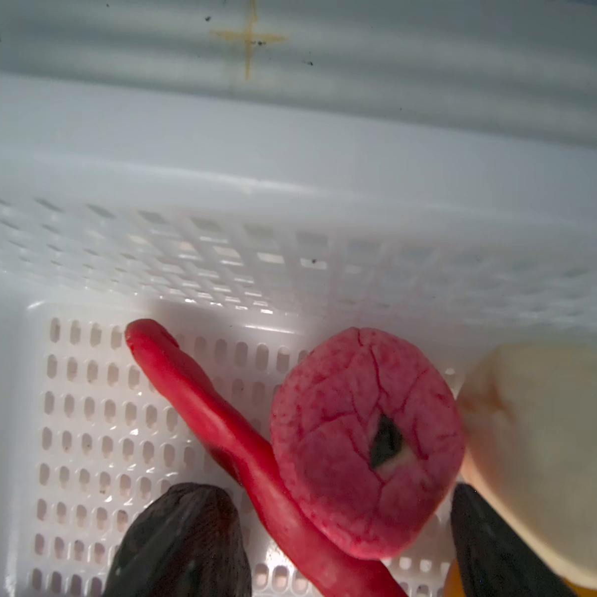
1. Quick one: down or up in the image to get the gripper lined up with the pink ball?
up
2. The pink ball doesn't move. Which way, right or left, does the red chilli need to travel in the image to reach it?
right
